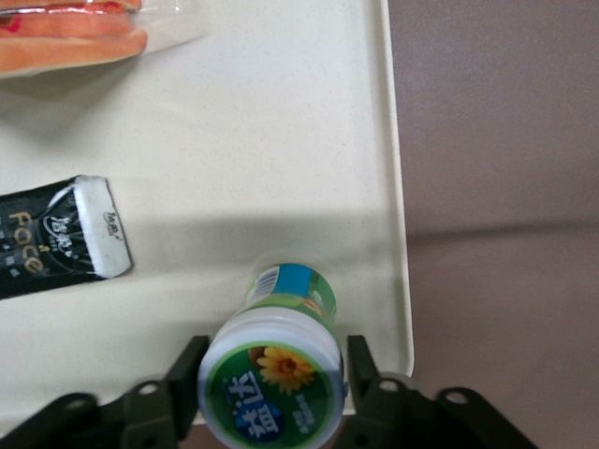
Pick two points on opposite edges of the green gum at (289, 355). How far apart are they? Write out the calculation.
Physical size ≈ 4.8 cm
Edge pixels: (205, 355), (341, 355)
Apparent size = 341 - 205 = 136 px
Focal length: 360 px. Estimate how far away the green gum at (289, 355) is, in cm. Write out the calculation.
Distance from the camera = focal length × physical size / apparent size = 360 × 4.8 / 136 = 12.7 cm
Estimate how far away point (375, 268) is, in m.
0.20
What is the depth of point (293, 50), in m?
0.18
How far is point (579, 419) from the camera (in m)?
0.21
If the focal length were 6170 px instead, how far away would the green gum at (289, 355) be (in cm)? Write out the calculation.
Distance from the camera = focal length × physical size / apparent size = 6170 × 4.8 / 136 = 217.8 cm
